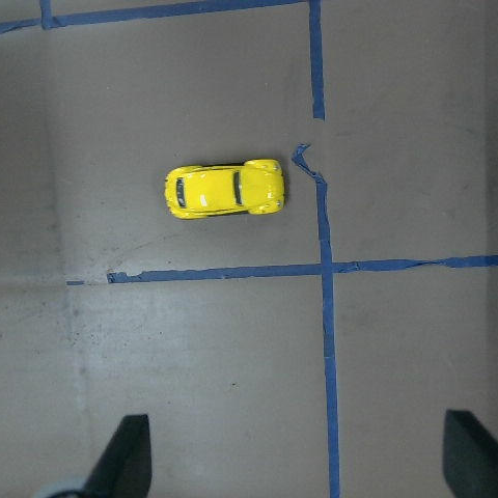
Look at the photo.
est. length of the car at (x=250, y=187) = 107 millimeters
the car at (x=250, y=187) depth = 417 millimeters
estimated width of the car at (x=250, y=187) = 42 millimeters
